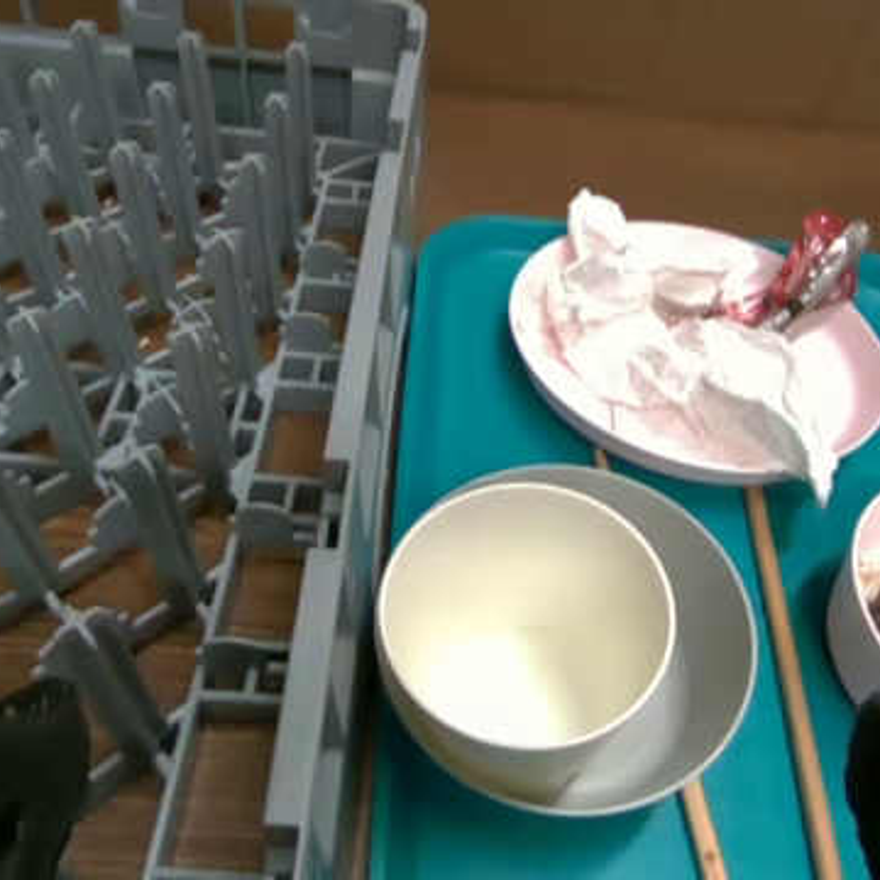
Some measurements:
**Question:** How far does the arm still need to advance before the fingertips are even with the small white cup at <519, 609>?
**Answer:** approx. 10.6 cm

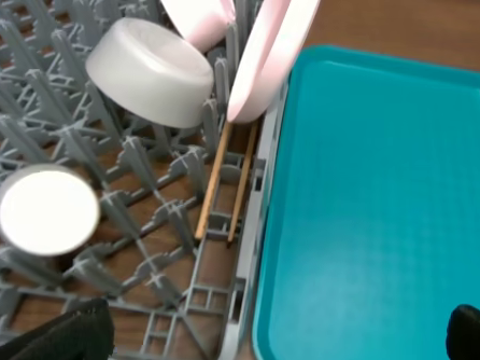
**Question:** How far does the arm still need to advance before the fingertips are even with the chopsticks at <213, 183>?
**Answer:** approx. 23.8 cm

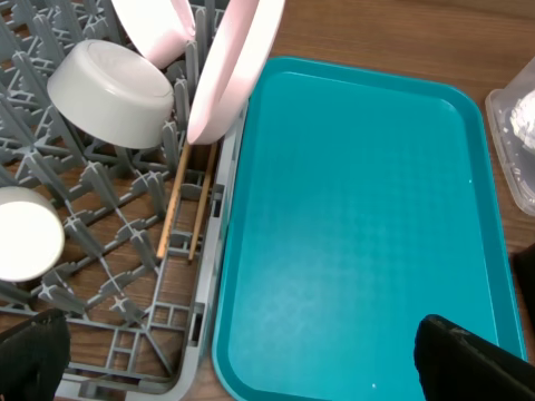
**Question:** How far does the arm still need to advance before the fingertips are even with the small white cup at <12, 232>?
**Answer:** approx. 14.2 cm

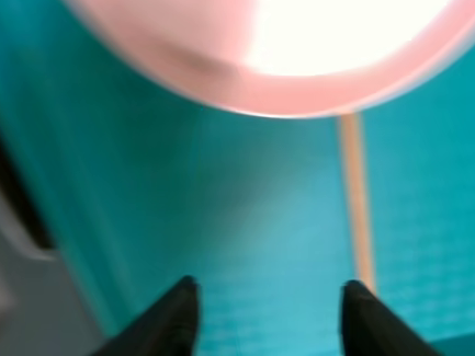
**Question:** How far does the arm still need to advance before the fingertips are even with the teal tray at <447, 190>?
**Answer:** approx. 11.5 cm

